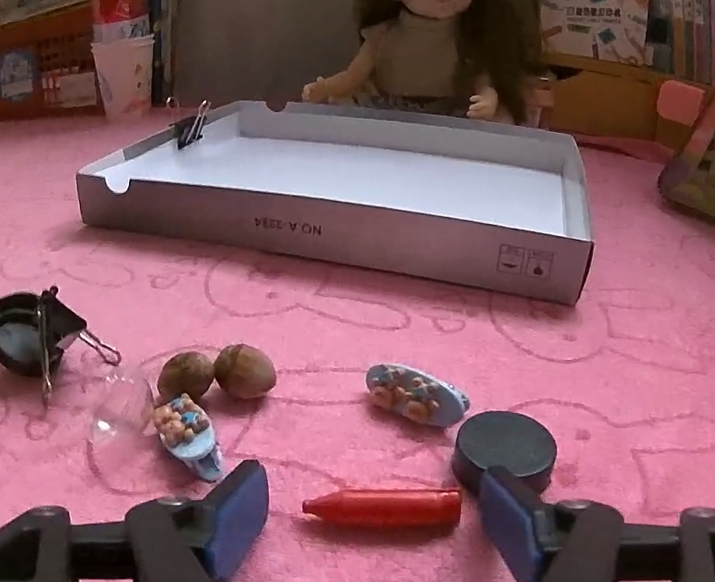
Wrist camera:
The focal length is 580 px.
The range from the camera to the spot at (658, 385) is 8.7 inches.
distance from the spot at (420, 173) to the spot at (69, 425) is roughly 12.6 inches
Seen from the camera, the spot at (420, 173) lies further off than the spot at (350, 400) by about 8.8 inches.
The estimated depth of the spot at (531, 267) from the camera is 10.7 inches.
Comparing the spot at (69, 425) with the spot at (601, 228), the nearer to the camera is the spot at (69, 425).
